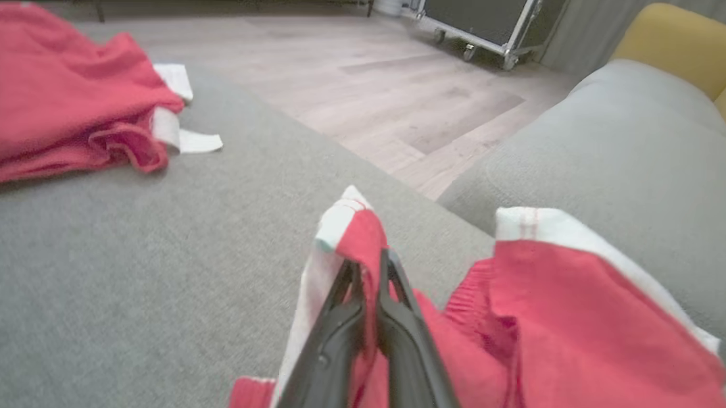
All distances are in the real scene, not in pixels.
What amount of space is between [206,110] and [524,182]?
39.7cm

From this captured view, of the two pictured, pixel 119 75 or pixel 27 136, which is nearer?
pixel 27 136

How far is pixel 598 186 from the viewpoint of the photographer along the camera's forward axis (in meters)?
0.456

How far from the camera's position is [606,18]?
2.632 m

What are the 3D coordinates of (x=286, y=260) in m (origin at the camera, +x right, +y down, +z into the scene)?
(-0.048, 0.036, 0.208)

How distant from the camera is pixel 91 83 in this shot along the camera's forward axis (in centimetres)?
25.3

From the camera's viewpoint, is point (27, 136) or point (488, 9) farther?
point (488, 9)

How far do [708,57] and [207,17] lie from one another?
8.884 feet

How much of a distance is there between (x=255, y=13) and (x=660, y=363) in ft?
8.117

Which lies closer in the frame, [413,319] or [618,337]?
[413,319]

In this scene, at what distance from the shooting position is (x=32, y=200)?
0.203 m

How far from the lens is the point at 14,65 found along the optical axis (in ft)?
0.744

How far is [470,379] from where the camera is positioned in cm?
12.6

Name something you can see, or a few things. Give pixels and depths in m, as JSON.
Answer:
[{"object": "jersey", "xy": [20, 99], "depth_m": 0.215}]

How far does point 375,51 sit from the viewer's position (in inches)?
80.77

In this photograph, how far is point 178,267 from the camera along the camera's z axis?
0.186 m

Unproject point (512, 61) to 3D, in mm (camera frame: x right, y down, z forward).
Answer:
(1032, -983, 2369)

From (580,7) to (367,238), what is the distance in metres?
3.506
